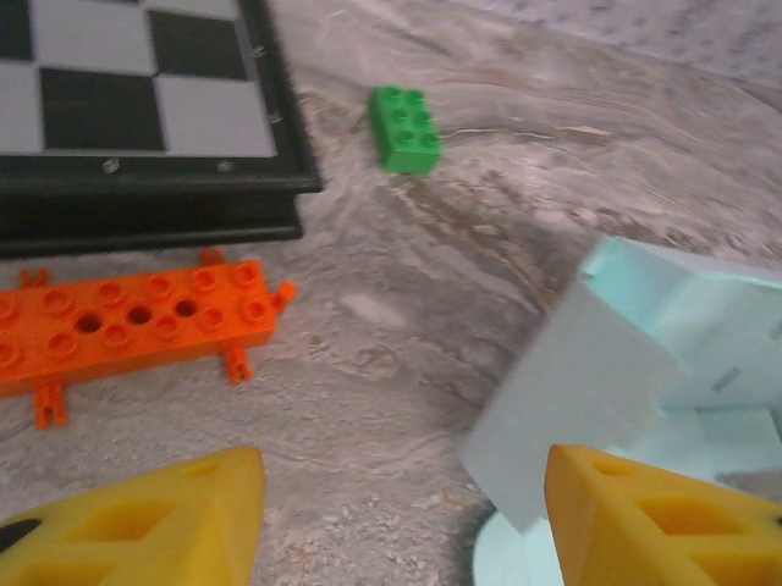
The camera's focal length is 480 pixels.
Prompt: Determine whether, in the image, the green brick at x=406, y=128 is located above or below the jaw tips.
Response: above

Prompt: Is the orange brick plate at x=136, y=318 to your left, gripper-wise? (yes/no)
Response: yes

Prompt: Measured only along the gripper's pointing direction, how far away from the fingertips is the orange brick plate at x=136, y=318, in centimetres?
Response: 8.8 cm

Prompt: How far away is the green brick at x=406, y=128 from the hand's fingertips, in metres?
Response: 0.221 m

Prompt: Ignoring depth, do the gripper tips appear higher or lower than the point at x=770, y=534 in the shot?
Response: higher

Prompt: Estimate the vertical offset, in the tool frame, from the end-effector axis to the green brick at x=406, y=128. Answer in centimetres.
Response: 3.9 cm up

